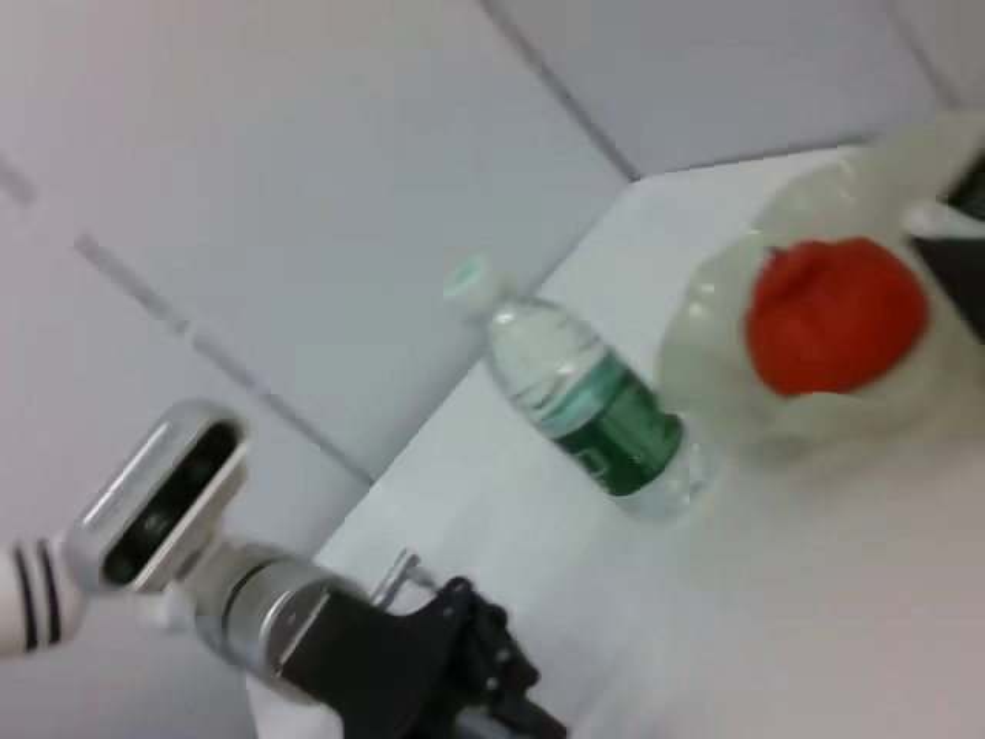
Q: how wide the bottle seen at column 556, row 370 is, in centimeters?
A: 5.7 centimeters
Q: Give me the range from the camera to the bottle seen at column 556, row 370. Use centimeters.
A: 47.7 centimeters
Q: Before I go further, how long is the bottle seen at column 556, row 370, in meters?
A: 0.179 meters
